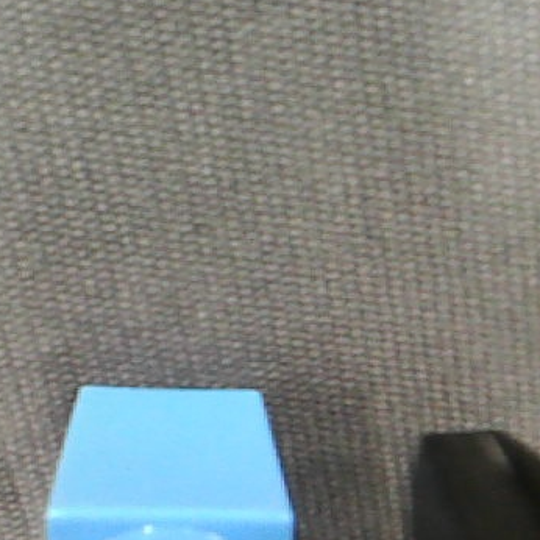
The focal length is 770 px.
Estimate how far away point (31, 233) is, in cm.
12.2
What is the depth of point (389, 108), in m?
0.12
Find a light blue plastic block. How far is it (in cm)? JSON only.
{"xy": [169, 515], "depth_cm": 9.8}
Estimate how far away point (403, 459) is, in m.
0.14
